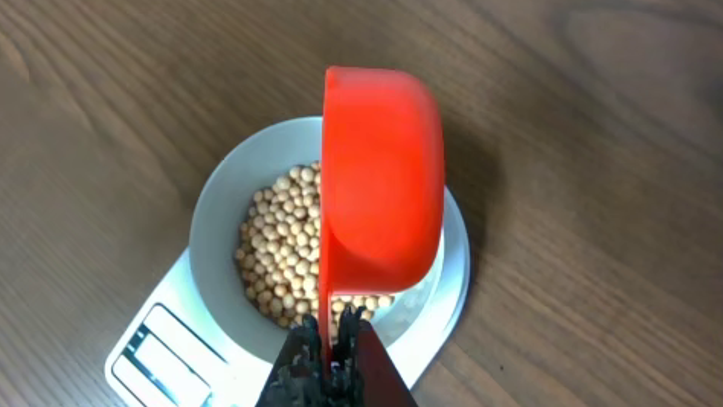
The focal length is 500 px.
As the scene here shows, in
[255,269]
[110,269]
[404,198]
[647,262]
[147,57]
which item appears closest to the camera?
[404,198]

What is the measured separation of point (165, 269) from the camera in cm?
31.9

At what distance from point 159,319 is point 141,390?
44 millimetres

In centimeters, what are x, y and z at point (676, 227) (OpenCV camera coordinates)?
(17.9, 1.4, 29.9)

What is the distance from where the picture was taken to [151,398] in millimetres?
288

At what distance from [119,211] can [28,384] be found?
5.08 inches

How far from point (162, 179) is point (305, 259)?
0.137 metres

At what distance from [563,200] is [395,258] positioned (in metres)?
0.231

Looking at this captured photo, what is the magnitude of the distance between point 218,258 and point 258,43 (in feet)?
0.556

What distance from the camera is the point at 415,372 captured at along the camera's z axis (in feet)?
0.907

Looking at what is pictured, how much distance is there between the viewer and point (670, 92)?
313 mm

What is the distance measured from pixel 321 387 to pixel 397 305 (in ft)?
0.594

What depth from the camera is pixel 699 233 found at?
0.297 m

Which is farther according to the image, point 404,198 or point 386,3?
point 386,3

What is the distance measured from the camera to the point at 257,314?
10.03 inches

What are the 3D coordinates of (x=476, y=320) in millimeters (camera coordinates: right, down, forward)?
(66, 68, 298)

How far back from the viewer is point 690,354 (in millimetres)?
287

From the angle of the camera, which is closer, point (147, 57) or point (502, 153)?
point (502, 153)

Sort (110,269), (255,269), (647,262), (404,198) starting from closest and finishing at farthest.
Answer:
(404,198) < (255,269) < (647,262) < (110,269)

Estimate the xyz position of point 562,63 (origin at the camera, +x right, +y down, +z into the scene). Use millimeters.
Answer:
(126, -89, 321)

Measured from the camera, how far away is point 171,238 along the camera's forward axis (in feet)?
1.056

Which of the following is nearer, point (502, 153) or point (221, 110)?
point (502, 153)

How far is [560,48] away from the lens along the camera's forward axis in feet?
1.061
